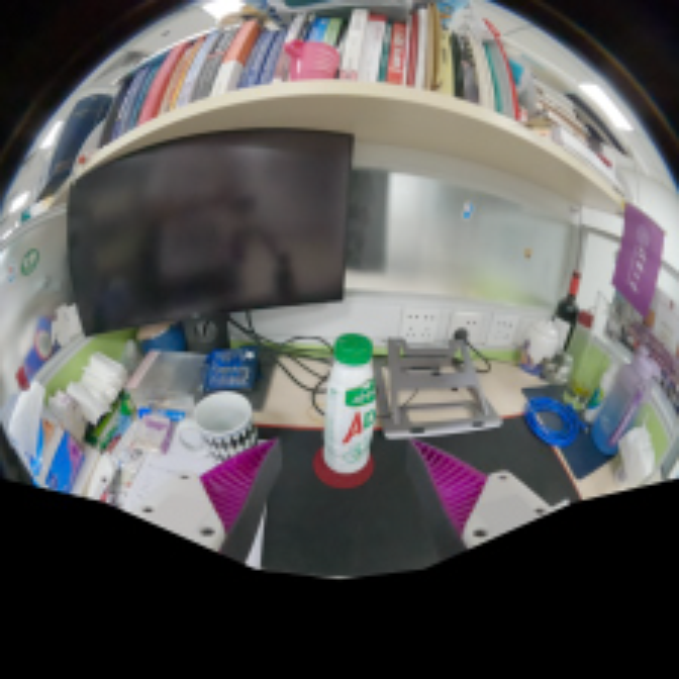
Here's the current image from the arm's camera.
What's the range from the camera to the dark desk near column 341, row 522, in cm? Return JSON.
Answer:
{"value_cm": 27.1}
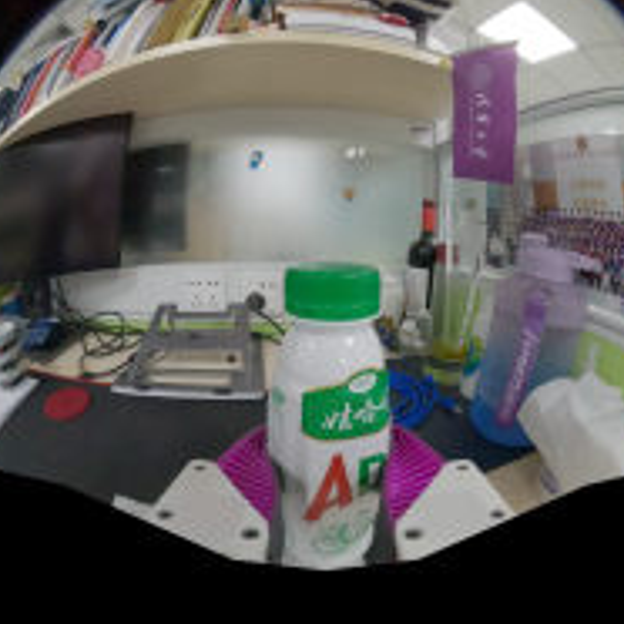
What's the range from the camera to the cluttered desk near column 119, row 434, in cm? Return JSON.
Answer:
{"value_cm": 26.0}
